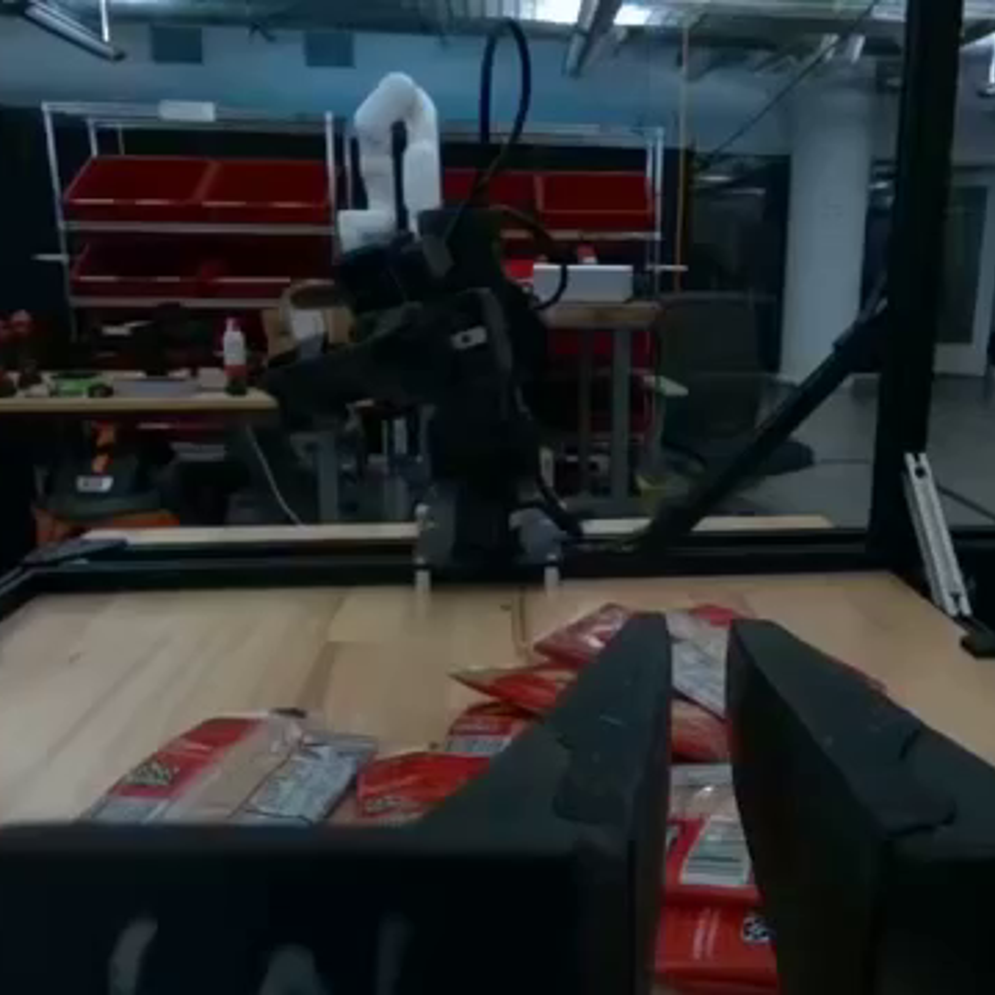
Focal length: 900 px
In order to align with the red popcorn bag @ (526,686), should the arm translate left or right? Tell me briefly.
Left.
Find how much the red popcorn bag @ (526,686) is above or below the end effector axis, per the wrist camera. (in cm) Answer in a sentence.
Go 21.1 cm down.
Along the direction of approach, how far does the red popcorn bag @ (526,686) lie ahead of the tips (cm)? Tell me briefly.
Close to 34.0 cm.
